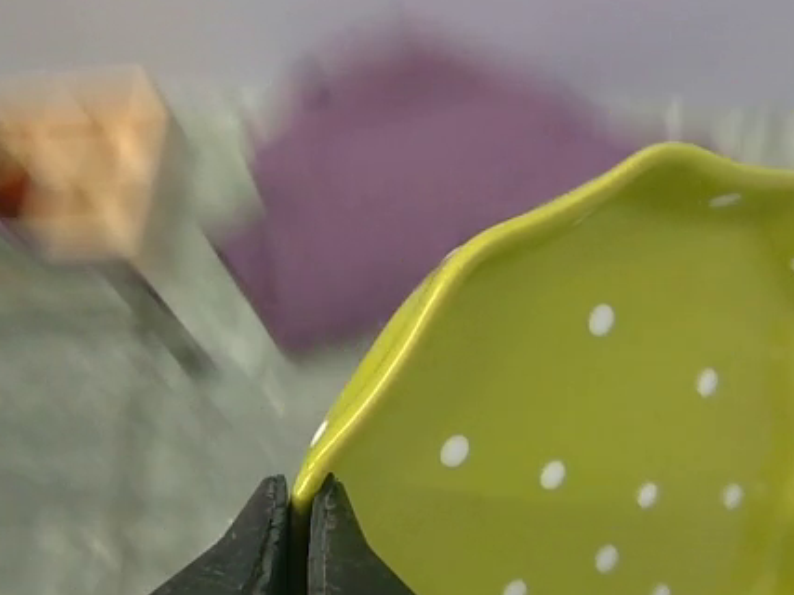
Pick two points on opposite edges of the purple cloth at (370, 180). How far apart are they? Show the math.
Real size ~ 28.9 cm
Edge pixels: (232, 275), (523, 75)
Size in the image = sqrt((523 - 232)**2 + (275 - 75)**2) = 353 px
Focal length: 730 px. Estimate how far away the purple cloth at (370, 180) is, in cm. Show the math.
Distance from the camera = focal length * real size / size in the image = 730 * 28.9 / 353 = 59.8 cm
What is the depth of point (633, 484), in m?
0.183
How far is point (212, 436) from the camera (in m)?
0.585
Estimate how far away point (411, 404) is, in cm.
15.4
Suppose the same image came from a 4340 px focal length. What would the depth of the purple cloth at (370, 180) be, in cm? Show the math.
Distance from the camera = focal length * real size / size in the image = 4340 * 28.9 / 353 = 355.3 cm
